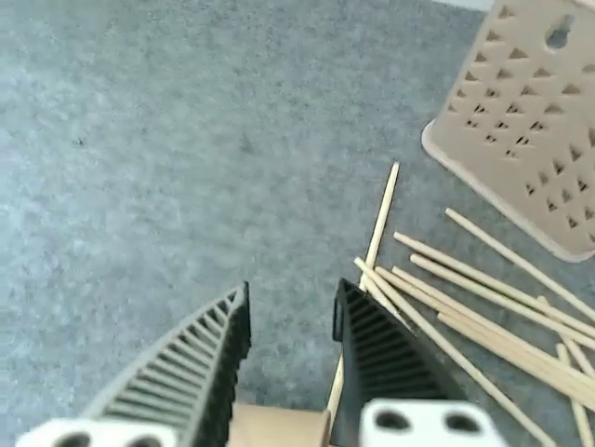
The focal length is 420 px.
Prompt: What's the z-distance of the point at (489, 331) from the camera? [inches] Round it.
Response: ~11 inches

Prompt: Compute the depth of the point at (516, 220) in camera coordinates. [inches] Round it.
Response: ~12 inches

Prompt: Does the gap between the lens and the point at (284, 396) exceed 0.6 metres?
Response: No

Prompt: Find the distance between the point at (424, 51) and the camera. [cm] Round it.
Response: ~35 centimetres

